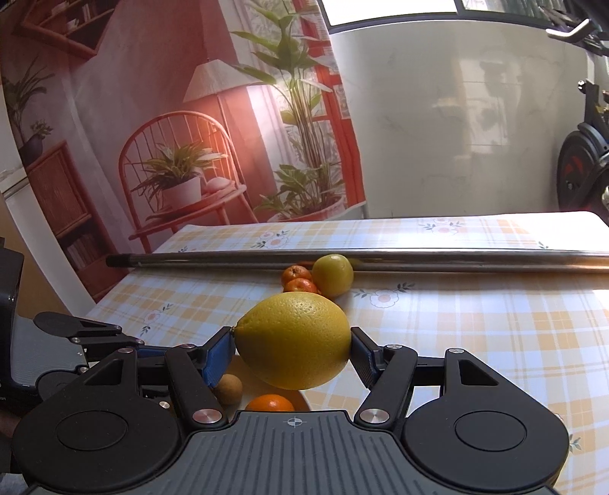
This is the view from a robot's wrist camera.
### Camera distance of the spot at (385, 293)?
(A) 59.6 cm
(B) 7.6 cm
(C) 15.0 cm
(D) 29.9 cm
(D)

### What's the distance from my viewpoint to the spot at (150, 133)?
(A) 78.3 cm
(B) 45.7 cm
(A)

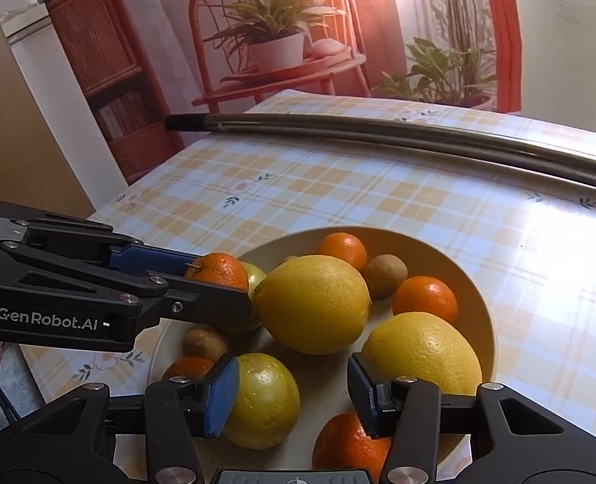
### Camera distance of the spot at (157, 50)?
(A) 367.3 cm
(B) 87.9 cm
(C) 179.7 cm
(B)

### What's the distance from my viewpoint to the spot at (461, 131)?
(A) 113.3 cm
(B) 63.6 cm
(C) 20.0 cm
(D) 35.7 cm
(D)

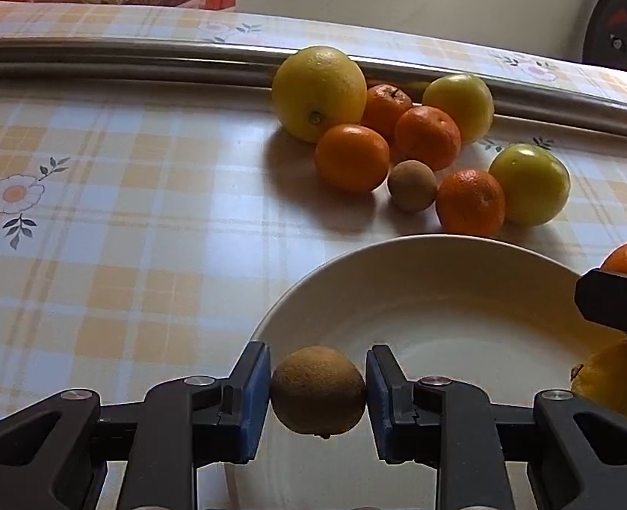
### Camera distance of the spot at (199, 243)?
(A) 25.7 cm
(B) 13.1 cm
(A)

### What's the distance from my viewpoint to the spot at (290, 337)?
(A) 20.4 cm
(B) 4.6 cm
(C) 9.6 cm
(A)

